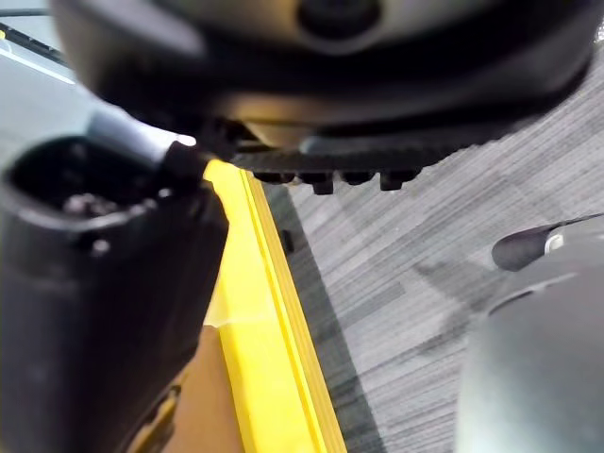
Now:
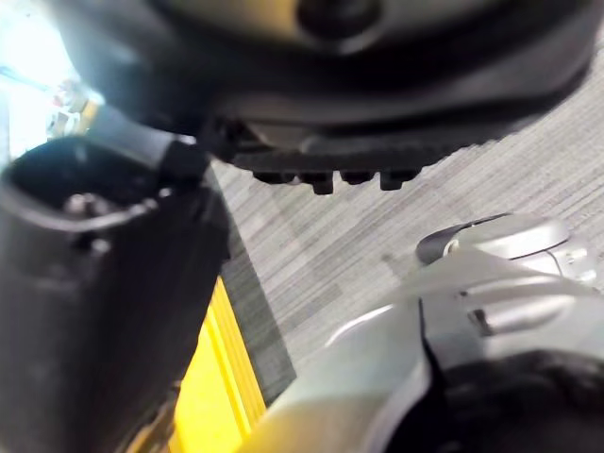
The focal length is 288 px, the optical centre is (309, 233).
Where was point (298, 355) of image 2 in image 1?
[358, 350]
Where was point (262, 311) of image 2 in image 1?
[323, 304]
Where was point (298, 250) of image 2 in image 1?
[360, 246]
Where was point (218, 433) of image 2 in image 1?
[284, 413]
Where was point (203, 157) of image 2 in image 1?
on the gripper
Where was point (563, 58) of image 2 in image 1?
on the gripper
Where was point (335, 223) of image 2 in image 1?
[400, 220]
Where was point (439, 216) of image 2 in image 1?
[520, 215]
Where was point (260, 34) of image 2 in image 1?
on the gripper
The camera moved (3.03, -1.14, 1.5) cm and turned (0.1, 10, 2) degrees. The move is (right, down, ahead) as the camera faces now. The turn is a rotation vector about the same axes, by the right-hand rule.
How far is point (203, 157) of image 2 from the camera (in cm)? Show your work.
Match in image 1: it moves with the camera, so can't triangulate
Depth by eye: about 5.6 cm
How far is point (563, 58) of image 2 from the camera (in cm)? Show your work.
Match in image 1: it moves with the camera, so can't triangulate
Depth by eye: about 5.3 cm
